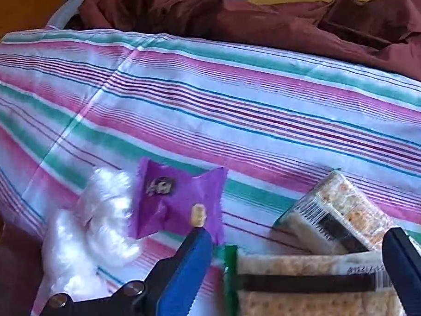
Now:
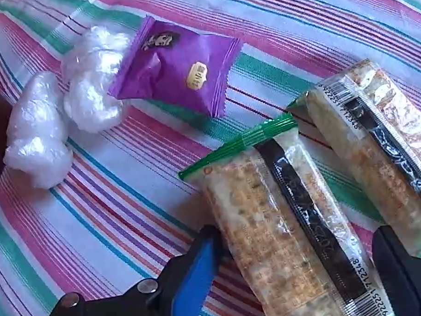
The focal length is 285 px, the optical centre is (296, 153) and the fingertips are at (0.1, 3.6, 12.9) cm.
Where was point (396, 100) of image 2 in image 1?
[360, 208]
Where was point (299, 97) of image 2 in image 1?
[282, 217]
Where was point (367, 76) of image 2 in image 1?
[334, 191]
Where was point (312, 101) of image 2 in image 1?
[293, 222]
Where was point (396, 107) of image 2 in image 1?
[361, 214]
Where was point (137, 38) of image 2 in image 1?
[137, 178]
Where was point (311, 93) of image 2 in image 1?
[291, 216]
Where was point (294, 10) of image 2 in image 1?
[265, 125]
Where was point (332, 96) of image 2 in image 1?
[308, 216]
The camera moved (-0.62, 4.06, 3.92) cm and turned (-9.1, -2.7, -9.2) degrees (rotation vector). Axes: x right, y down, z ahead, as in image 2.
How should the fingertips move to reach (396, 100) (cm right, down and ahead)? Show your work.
Match in image 1: (360, 208)
Lens distortion: too large to triangulate
Depth ≈ 13.9 cm
Right of the camera ≈ 5.2 cm
Down from the camera ≈ -2.7 cm
From the fingertips = (right, down, depth) - fingertips = (5.2, -2.7, 13.9) - (0.1, 3.6, 12.9) = (5.1, -6.3, 1.0) cm
Is that point where the fingertips would close? no
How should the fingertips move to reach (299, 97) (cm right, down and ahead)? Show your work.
Match in image 1: (282, 217)
Lens distortion: small
With the camera's turn undone = (282, 217) rotated by (9.1, 2.7, 9.2) degrees = (289, 169)
Disparity in y = 169 - 97 = 72 px
Pixels from centre = 169 - 153 = 16 px
Depth = (focal length * move down - pixels from centre * move ahead) / disparity = (285 * 4.06 - 16 * 3.92) / 72 = (1157.1 - 62.72) / 72 = 1094.38 / 72 = 15.2 cm
Right of the camera = (x - centre x) * depth / focal length = (299 - 296) * 15.2 / 285 = 0.2 cm
Down from the camera = (y - centre y) * depth / focal length = (97 - 153) * 15.2 / 285 = -3.0 cm
From the fingertips = (right, down, depth) - fingertips = (0.2, -3.0, 15.2) - (0.1, 3.6, 12.9) = (0.1, -6.6, 2.3) cm
Is that point where the fingertips would close? no
